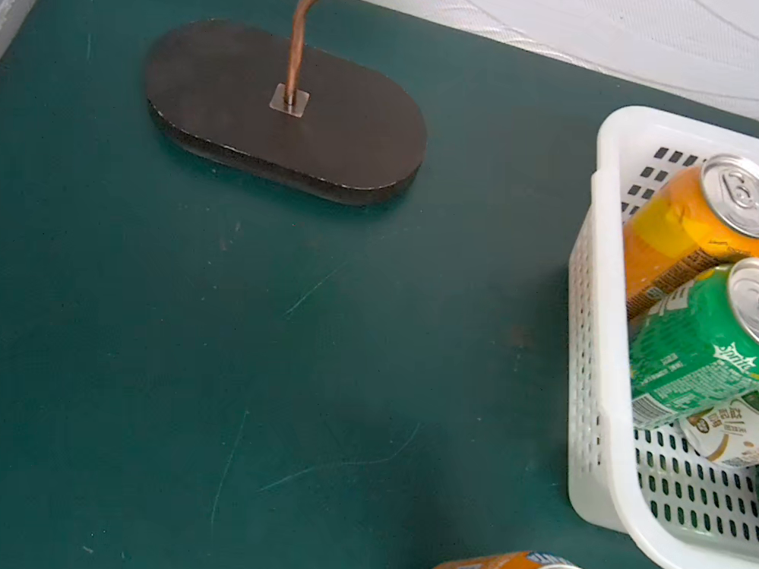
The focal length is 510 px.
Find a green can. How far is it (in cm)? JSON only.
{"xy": [722, 340], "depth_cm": 25.8}
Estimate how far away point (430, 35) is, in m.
0.468
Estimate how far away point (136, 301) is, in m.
0.324
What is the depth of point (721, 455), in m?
0.333
